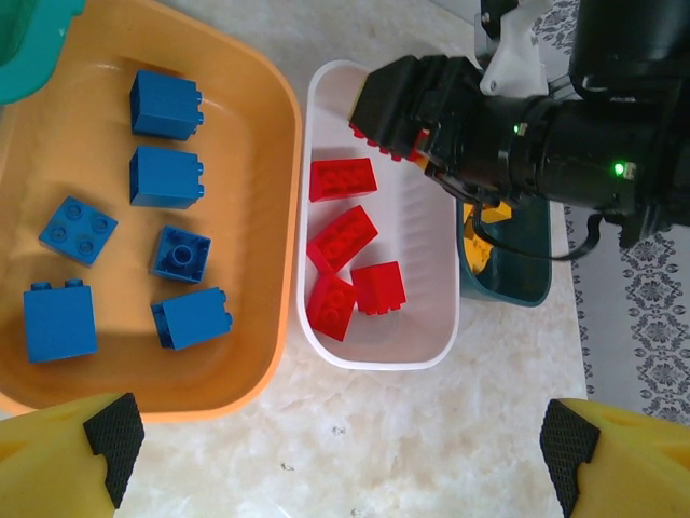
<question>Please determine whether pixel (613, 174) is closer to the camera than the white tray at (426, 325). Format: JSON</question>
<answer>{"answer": true}</answer>
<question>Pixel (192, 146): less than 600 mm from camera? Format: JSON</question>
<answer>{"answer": true}</answer>
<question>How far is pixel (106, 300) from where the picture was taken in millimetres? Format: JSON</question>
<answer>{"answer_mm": 273}</answer>
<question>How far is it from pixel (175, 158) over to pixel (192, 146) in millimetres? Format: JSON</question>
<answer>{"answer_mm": 45}</answer>
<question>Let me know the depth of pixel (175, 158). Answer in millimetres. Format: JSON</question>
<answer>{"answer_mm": 280}</answer>
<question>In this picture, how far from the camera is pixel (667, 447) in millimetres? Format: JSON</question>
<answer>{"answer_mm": 69}</answer>
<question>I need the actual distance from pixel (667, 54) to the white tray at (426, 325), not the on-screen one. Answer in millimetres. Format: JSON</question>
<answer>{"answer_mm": 261}</answer>
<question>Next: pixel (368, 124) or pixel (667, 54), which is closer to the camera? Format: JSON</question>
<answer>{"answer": "pixel (667, 54)"}</answer>
